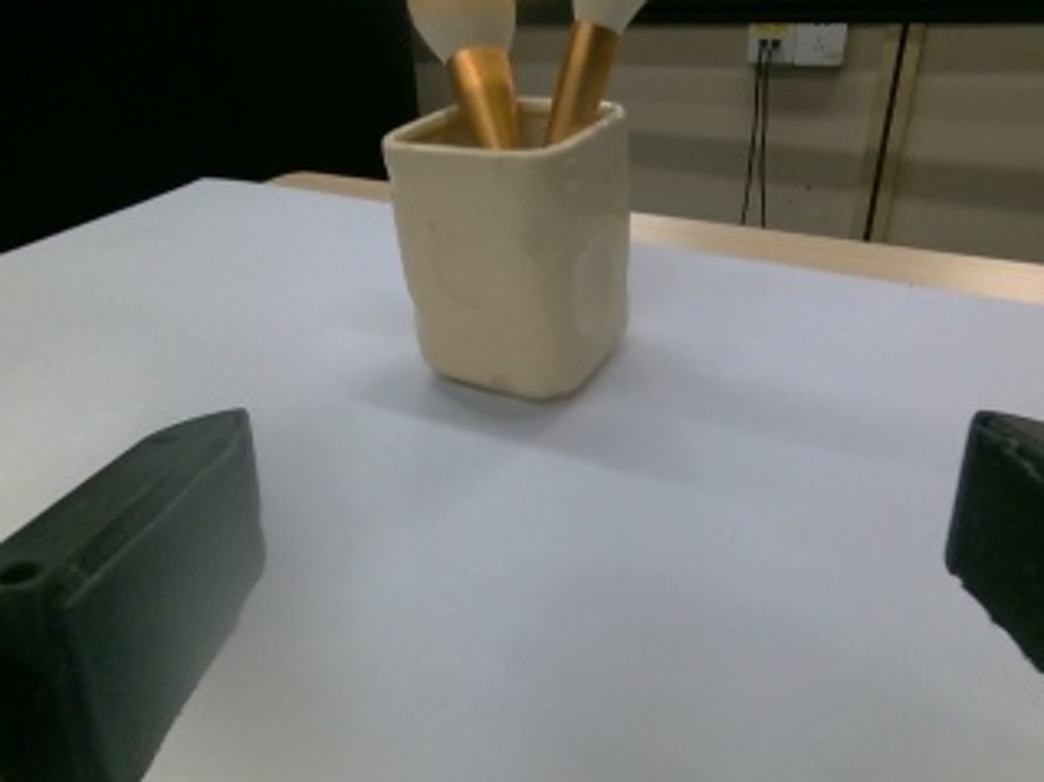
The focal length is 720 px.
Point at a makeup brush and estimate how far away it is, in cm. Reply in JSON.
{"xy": [467, 34], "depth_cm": 29.5}
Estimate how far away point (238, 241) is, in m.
0.506
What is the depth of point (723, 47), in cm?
136.2
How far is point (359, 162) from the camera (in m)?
1.391
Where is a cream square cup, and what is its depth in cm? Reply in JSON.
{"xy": [510, 215], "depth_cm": 25.7}
